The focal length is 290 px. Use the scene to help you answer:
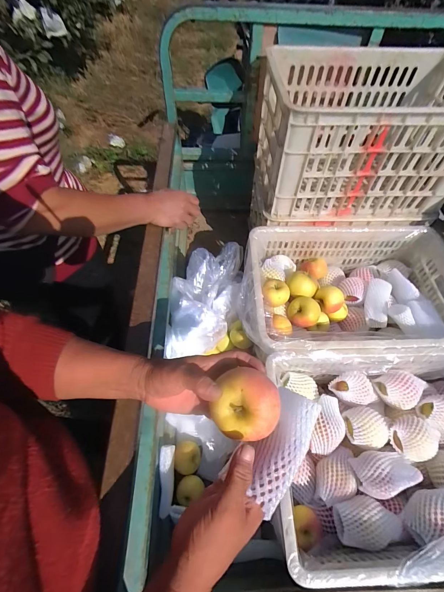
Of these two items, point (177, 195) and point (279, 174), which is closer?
point (177, 195)

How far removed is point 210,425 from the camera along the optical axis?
27.58 inches

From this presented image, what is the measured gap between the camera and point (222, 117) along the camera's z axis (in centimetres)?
166.0

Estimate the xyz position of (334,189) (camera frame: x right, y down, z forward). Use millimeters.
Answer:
(286, -270, 725)

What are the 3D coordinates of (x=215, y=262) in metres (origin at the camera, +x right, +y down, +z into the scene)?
(-0.017, -0.094, 0.798)

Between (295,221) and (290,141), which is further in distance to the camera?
(295,221)

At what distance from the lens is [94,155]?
6.951 feet

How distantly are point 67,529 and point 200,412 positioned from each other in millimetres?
164

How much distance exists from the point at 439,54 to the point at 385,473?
1011 millimetres

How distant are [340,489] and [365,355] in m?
0.261

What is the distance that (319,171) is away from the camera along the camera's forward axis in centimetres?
68.3

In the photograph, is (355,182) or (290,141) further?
(355,182)

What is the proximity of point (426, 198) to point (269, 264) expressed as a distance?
458 mm

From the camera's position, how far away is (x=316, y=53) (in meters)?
0.737

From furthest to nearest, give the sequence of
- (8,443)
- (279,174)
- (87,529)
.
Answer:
1. (279,174)
2. (87,529)
3. (8,443)

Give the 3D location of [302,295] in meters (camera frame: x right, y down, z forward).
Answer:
(0.201, -0.002, 0.718)

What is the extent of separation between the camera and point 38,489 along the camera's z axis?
275 mm

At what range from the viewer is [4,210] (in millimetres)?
437

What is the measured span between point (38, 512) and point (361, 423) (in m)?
0.564

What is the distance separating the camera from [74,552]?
10.39 inches

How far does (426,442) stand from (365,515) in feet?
0.651

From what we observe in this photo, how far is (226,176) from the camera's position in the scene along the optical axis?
3.605ft

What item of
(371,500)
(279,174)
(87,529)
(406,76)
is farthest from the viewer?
(406,76)
